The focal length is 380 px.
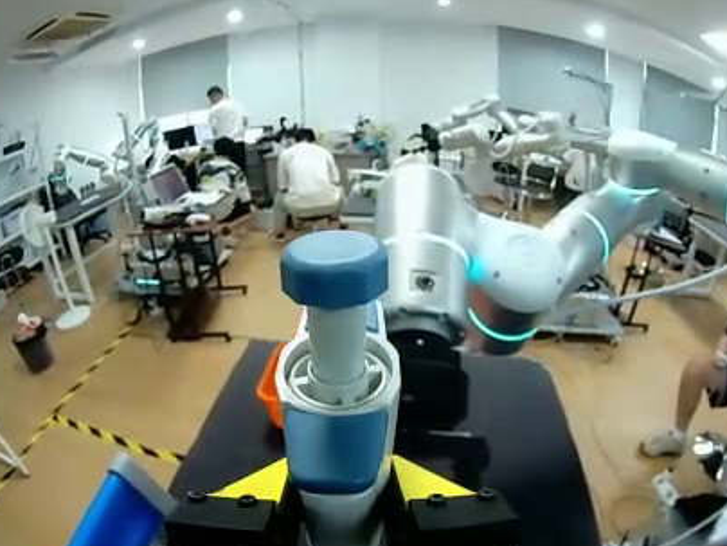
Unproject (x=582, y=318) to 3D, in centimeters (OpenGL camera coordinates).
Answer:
(136.8, -24.3, -210.0)

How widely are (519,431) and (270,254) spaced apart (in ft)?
9.55

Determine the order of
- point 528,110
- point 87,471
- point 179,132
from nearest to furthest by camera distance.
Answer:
point 87,471, point 528,110, point 179,132

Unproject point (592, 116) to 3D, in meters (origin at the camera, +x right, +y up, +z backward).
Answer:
(3.330, 2.364, -4.510)

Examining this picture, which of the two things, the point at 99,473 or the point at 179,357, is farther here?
the point at 179,357

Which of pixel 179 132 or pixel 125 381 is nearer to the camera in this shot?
pixel 125 381

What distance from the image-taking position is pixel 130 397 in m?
1.66

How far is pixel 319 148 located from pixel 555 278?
3.00m

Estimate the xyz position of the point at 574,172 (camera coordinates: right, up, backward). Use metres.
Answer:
(2.469, 1.237, -3.893)

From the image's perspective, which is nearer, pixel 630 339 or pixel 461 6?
pixel 630 339

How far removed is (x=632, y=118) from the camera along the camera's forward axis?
4389 mm

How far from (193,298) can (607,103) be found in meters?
3.01

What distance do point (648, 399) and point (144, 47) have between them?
21.772 ft

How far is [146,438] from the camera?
1.43 m

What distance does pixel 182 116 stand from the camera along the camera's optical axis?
16.759ft

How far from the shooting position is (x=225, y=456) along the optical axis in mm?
559

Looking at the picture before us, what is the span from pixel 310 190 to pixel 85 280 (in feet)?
6.49

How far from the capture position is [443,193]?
1.241 ft

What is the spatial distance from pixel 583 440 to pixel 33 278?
494.5cm

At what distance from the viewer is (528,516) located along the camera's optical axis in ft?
1.50

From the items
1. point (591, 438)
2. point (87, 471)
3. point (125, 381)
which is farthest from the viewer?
point (125, 381)

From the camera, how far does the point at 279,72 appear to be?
479.3 cm

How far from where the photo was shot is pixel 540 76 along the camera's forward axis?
4.40m
